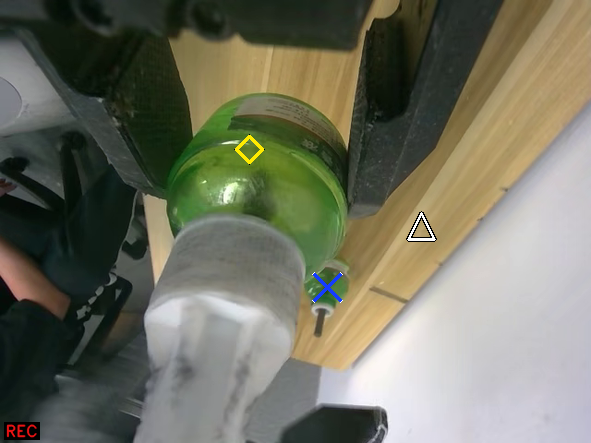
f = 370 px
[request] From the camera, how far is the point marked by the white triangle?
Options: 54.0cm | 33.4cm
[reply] 33.4cm
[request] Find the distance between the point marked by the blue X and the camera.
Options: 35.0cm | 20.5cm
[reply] 35.0cm
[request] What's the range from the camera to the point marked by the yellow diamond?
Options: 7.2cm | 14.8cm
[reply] 7.2cm
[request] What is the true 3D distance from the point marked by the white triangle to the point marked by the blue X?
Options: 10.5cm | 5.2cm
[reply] 10.5cm
